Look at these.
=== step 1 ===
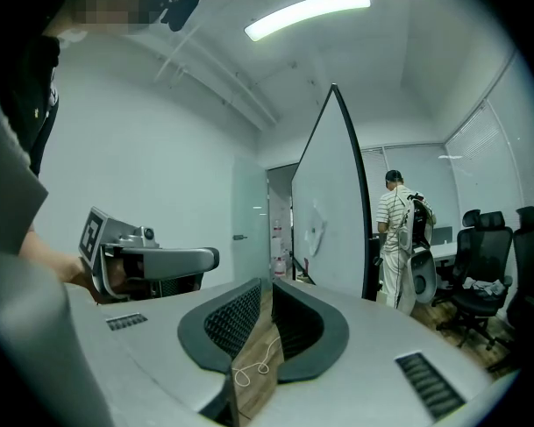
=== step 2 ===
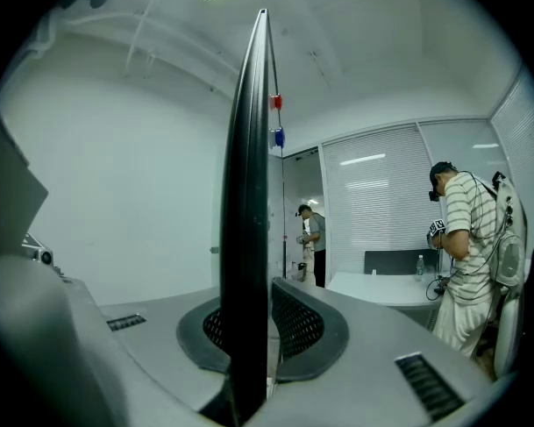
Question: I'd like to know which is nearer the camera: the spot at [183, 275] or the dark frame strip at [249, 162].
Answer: The dark frame strip at [249, 162]

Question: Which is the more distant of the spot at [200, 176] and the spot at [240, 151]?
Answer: The spot at [200, 176]

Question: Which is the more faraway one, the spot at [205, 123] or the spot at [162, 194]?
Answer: The spot at [205, 123]

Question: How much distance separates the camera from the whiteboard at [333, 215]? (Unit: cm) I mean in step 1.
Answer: 49 cm

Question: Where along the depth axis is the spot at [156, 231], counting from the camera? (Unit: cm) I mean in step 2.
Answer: 105 cm

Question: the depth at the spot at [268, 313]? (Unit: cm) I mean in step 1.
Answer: 157 cm

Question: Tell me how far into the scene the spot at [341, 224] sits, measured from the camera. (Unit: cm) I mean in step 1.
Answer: 43 cm

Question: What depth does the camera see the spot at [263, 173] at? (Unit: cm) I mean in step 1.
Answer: 256 cm

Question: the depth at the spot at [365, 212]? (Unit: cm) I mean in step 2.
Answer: 121 cm

